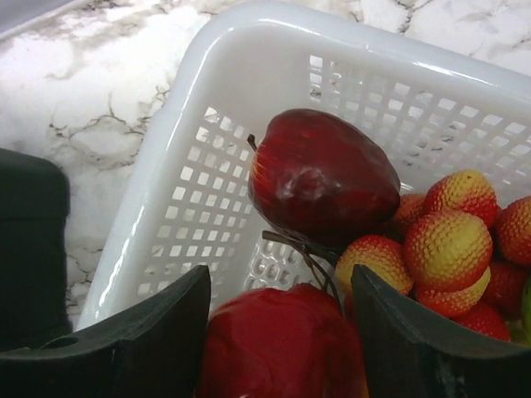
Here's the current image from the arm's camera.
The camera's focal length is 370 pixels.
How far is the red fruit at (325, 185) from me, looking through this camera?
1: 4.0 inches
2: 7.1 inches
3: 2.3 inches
2: 7.1 inches
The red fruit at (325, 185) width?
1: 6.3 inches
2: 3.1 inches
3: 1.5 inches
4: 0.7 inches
2: 3.1 inches
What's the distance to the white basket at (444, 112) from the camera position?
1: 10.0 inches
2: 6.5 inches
2: 6.5 inches
